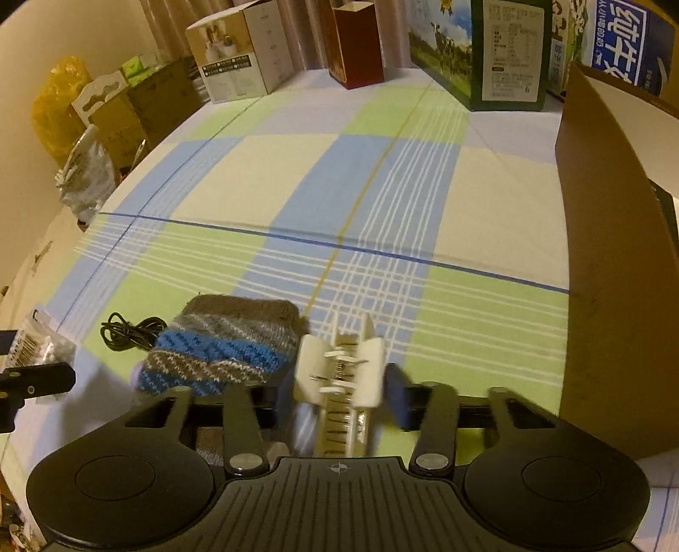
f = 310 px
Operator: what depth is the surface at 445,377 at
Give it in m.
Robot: Depth: 0.181 metres.
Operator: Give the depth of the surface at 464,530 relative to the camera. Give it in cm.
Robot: 3.8 centimetres, roughly.
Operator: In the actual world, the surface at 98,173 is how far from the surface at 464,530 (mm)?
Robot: They're about 1272 millimetres apart.
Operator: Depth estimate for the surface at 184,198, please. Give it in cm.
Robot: The depth is 34.4 centimetres.
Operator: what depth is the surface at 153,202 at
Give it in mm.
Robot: Looks like 357 millimetres.
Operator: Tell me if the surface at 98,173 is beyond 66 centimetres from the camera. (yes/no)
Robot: Yes
